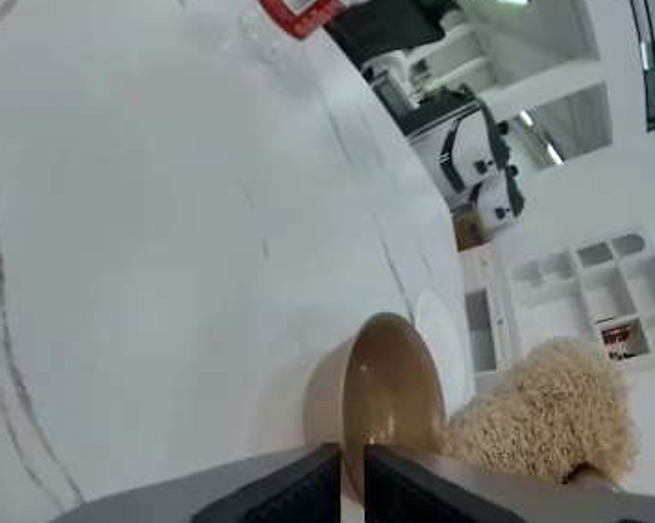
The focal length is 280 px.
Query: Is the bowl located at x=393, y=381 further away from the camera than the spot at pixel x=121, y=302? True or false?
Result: True
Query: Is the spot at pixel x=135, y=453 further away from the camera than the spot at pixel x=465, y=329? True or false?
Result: False
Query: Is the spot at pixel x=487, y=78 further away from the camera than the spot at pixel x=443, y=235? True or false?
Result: True
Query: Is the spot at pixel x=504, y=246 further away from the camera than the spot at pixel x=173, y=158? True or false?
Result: True
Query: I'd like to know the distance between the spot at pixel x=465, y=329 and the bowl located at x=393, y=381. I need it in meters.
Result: About 0.372m
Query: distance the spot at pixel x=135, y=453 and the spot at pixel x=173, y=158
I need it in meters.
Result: About 0.142m
